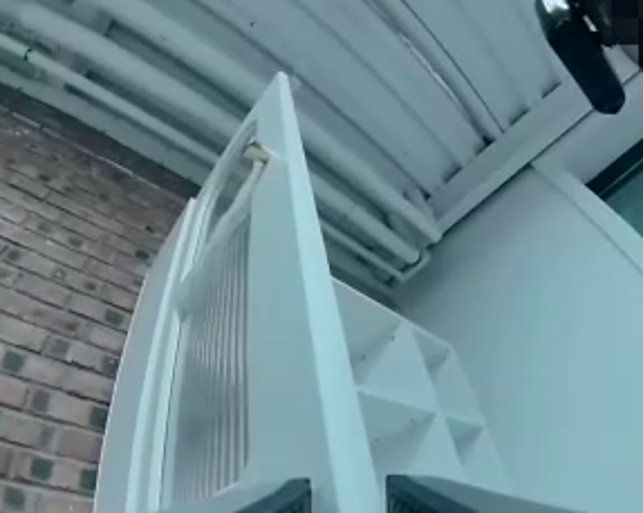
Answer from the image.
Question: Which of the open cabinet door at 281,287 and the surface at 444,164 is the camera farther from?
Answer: The surface at 444,164

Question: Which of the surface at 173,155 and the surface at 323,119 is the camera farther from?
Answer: The surface at 323,119

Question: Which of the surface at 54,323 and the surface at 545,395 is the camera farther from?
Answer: The surface at 545,395

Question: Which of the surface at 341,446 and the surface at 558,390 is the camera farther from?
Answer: The surface at 558,390

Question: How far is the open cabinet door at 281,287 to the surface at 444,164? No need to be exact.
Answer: 74 inches

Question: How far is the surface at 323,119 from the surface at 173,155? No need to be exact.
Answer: 28 inches

